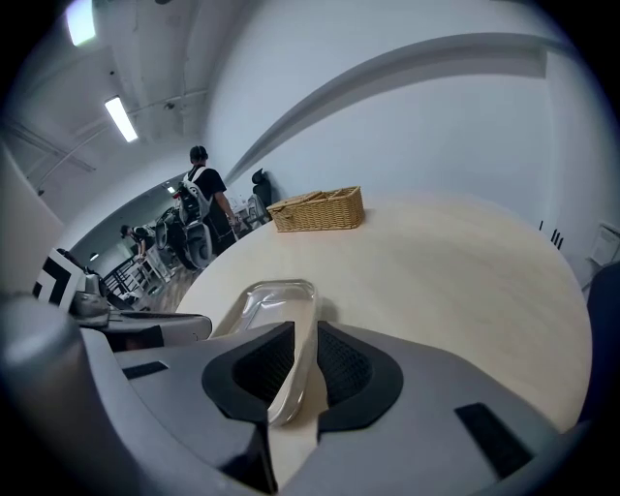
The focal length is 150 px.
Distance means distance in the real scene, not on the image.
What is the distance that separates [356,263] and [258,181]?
1.931 meters

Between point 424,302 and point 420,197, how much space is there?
437 millimetres

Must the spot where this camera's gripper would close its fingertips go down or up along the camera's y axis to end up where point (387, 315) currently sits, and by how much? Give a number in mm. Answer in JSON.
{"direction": "down", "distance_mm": 26}

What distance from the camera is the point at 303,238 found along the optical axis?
1.359 ft

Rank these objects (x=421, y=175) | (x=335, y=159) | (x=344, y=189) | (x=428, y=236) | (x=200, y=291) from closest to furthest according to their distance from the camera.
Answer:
(x=428, y=236)
(x=200, y=291)
(x=344, y=189)
(x=421, y=175)
(x=335, y=159)

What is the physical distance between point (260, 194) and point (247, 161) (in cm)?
67.9

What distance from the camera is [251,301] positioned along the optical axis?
176 millimetres

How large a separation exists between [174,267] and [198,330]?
4323 millimetres

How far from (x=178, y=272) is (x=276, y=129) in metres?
3.456

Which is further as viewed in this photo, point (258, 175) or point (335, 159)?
point (258, 175)

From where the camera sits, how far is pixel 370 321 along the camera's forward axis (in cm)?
15.2

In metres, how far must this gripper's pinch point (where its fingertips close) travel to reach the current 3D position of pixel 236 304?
0.101

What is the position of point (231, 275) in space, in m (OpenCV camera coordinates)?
(-0.210, 0.074, 0.358)

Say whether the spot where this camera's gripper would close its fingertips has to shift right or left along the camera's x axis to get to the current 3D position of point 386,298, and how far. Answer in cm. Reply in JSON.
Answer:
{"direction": "right", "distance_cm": 10.4}

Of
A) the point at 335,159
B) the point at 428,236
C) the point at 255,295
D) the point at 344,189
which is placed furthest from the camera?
the point at 335,159

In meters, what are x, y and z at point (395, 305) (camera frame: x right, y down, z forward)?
(0.104, 0.071, 0.156)

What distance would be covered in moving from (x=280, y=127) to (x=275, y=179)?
64.4 centimetres

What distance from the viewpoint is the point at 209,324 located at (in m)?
0.124

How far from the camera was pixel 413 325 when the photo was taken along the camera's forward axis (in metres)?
0.127

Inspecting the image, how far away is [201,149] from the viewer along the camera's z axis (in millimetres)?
1080

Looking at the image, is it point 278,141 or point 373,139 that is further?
point 278,141

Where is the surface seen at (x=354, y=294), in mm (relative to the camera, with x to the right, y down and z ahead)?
(61, 66, 194)

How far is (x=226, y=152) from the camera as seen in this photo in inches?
75.60

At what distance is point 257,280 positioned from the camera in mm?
301

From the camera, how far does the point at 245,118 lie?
1.245 metres

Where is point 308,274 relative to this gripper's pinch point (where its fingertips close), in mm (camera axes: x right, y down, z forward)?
(4, -3, 161)

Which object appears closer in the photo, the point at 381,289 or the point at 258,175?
the point at 381,289
